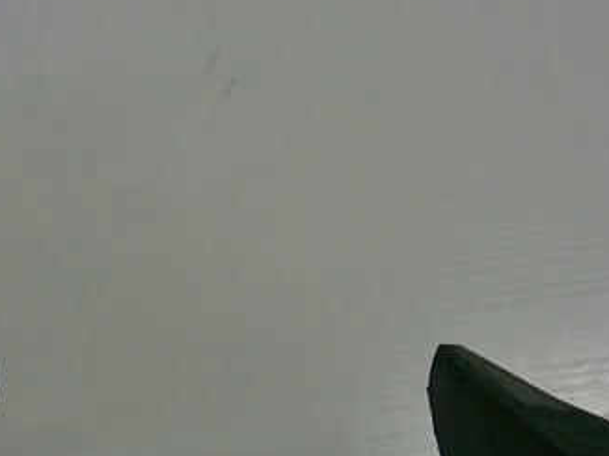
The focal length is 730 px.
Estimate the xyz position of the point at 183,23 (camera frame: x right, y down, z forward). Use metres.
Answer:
(-0.057, -0.096, 0.343)

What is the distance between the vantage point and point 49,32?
0.34 meters

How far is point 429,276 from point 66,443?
15.7 cm

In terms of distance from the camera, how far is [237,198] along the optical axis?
0.31 m

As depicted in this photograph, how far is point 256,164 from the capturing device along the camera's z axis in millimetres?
317

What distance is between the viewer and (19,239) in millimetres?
306

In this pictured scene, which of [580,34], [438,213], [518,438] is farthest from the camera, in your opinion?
[580,34]

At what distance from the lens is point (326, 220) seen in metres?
0.31

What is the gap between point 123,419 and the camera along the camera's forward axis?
27.9cm

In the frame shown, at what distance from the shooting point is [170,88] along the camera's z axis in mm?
331

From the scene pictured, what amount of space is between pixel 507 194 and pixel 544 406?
21.0 cm

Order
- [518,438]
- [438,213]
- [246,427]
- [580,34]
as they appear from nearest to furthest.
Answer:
[518,438], [246,427], [438,213], [580,34]

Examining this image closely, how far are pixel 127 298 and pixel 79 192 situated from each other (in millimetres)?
54

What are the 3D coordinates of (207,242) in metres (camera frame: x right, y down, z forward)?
(-0.041, 0.005, 0.305)

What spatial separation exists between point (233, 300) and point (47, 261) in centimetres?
8.2

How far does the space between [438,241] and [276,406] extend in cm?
9.3

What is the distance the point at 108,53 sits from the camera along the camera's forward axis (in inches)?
13.32

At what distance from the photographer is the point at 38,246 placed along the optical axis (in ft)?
1.00

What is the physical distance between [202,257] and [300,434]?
0.270 feet

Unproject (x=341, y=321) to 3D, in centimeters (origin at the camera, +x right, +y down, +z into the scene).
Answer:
(1.4, 3.6, 29.1)

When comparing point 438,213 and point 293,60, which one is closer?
point 438,213

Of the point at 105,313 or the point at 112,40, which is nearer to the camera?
the point at 105,313

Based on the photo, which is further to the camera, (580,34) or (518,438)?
(580,34)
